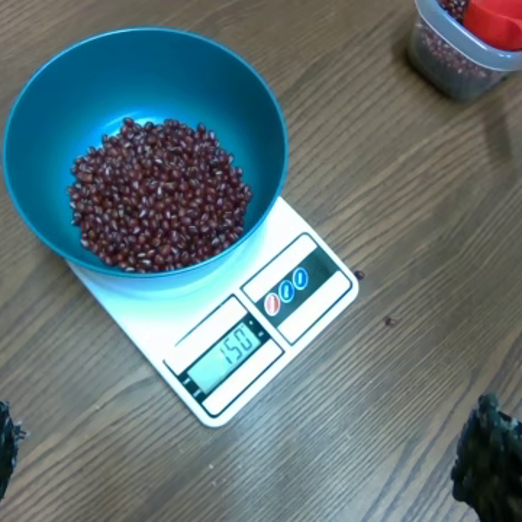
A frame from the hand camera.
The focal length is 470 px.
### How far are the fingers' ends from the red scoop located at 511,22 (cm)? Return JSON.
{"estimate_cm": 41.8}

